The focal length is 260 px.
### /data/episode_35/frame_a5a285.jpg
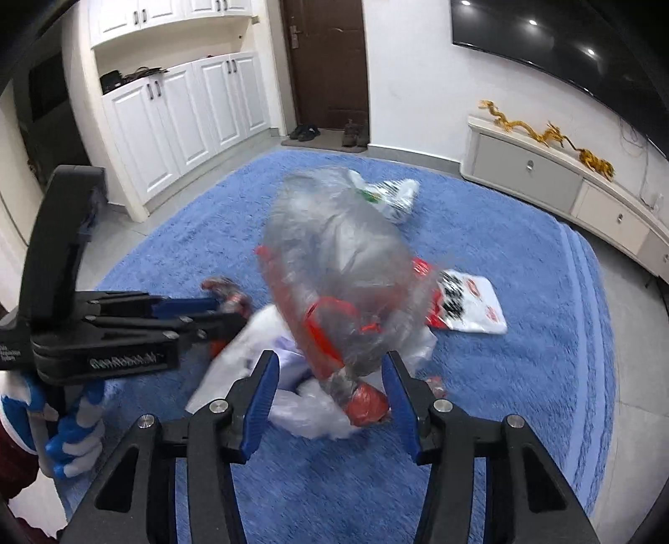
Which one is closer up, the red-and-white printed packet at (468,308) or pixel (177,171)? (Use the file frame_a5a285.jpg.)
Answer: the red-and-white printed packet at (468,308)
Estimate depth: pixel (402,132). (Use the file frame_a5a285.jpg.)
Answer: That's 1296 millimeters.
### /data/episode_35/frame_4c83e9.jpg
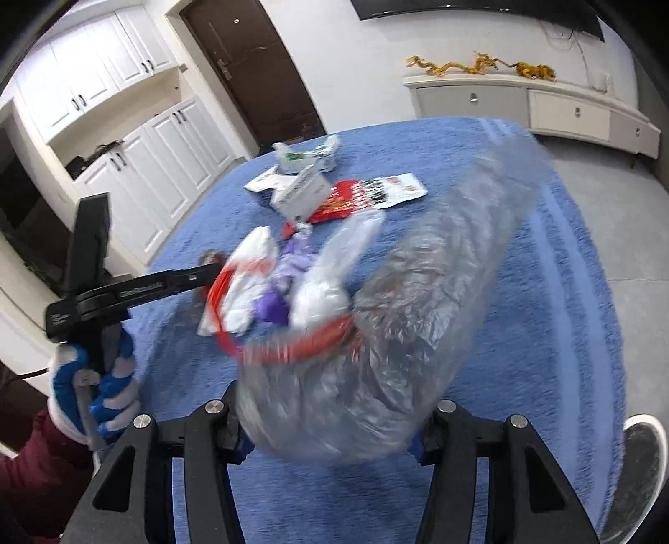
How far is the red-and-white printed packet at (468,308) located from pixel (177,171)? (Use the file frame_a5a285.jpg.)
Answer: The distance is about 1905 millimeters.
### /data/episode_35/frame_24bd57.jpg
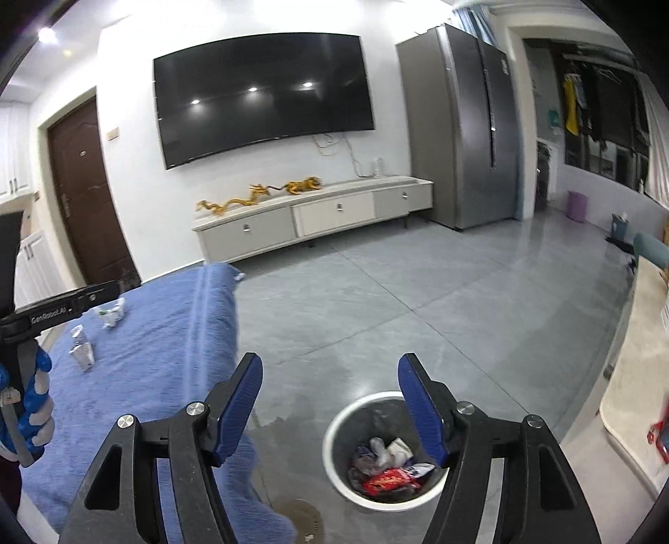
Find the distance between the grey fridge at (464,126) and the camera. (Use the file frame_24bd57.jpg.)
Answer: The camera is 1381 millimeters from the grey fridge at (464,126).
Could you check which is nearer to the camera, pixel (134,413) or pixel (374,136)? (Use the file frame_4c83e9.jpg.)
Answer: It looks like pixel (134,413) is nearer.
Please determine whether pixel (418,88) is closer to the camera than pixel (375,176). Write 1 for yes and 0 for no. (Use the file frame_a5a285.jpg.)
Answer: 0
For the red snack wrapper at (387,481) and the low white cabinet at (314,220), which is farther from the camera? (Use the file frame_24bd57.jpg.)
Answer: The low white cabinet, by depth.
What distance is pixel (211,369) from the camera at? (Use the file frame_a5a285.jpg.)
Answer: 142 millimeters or so.
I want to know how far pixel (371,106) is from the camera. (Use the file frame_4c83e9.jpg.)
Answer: Roughly 1255 millimeters.
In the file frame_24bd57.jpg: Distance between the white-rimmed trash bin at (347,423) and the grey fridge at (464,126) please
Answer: My estimate is 1946 millimeters.
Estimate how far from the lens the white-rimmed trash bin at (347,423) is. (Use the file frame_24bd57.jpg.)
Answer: 469 millimeters from the camera.
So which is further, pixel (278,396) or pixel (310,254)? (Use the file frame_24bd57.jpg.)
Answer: Pixel (310,254).
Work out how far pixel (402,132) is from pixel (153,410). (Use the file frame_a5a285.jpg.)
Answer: Around 1652 millimeters.
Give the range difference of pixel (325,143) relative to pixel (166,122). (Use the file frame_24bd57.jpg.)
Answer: Roughly 579 millimeters farther from the camera.
